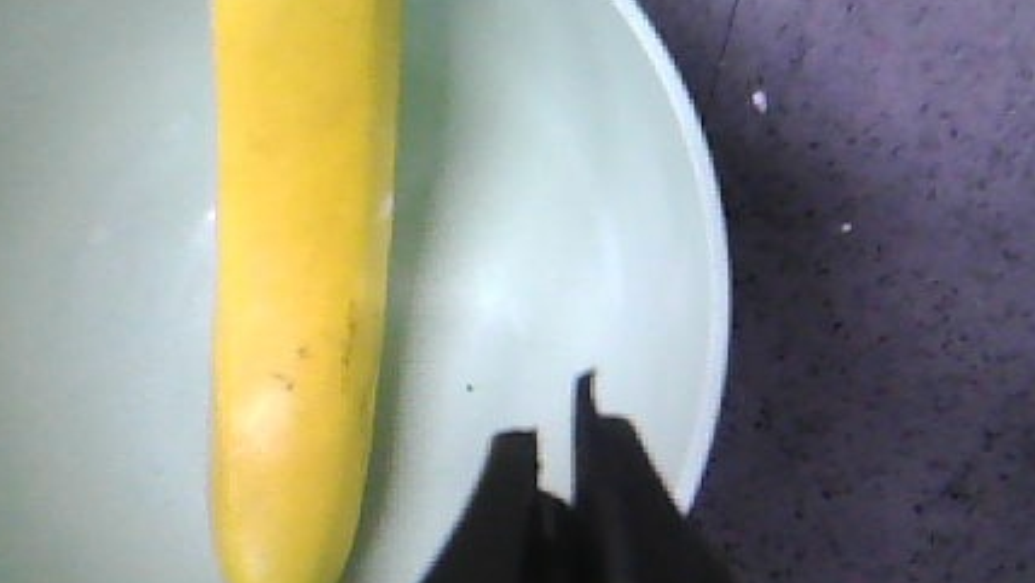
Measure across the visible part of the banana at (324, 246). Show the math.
Real span ≈ 3.7 cm
Edge pixels: (218, 246), (388, 246)
Span in the image = 388 - 218 = 170 px
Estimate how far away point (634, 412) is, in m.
0.248
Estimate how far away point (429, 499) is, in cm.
29.0
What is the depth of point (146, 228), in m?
0.309
